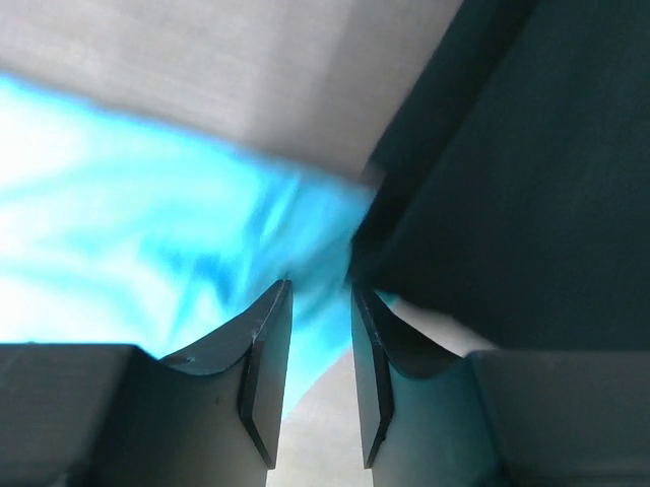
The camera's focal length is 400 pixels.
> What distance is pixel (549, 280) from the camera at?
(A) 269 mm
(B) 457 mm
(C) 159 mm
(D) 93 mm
(C)
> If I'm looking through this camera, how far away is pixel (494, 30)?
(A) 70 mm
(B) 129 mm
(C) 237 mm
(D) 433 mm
(B)
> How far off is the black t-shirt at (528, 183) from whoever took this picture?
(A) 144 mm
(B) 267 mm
(A)
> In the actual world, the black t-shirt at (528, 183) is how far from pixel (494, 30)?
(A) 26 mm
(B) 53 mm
(B)
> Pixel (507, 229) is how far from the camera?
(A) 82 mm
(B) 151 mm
(B)
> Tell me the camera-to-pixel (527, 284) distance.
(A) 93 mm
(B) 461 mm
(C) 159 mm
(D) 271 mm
(C)
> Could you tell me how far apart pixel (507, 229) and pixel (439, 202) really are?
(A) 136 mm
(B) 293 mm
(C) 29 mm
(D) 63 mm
(C)
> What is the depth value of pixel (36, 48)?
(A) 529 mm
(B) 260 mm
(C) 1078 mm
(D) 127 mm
(D)
